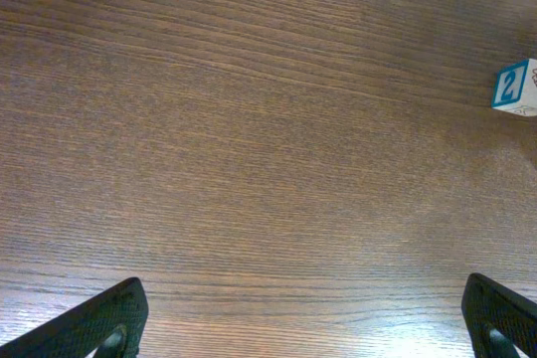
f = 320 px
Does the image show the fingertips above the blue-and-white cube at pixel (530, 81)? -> No.
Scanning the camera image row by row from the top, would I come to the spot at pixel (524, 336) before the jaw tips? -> No.
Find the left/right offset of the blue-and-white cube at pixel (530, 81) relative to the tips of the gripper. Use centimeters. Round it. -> 15 cm right, roughly.
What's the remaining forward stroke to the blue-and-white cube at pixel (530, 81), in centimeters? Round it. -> About 15 cm.
